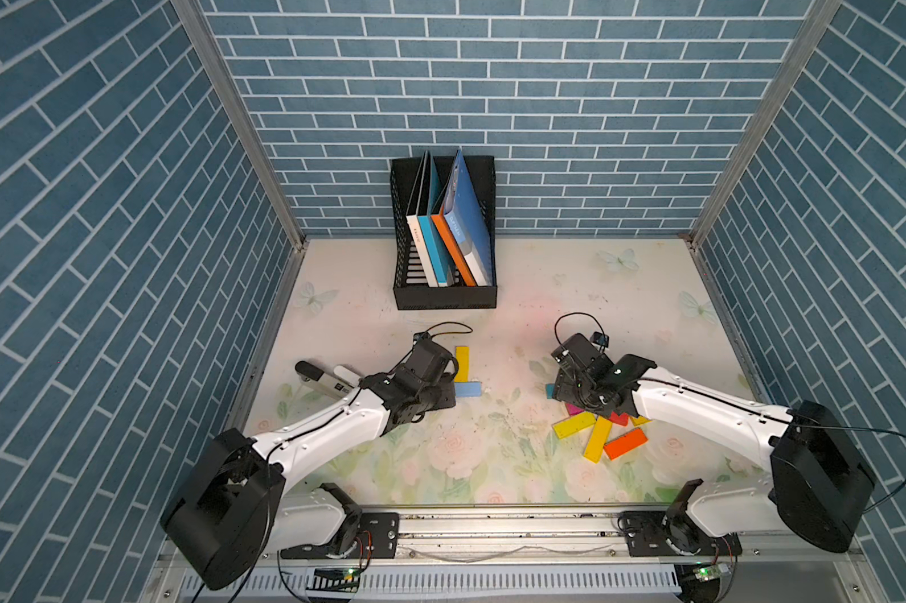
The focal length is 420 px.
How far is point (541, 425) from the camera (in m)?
0.887
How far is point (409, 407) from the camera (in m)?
0.629
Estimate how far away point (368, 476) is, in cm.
82.2
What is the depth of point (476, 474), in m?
0.829
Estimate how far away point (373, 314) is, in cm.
106.7
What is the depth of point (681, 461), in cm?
84.6
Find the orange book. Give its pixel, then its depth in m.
(468, 281), 1.013 m
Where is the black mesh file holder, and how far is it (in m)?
(445, 242), 0.920 m
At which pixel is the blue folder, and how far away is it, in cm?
(470, 231), 96.5 cm
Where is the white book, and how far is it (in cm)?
(415, 224), 86.0 cm
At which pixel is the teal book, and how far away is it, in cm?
(434, 239), 89.8 cm
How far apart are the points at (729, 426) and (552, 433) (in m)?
0.444
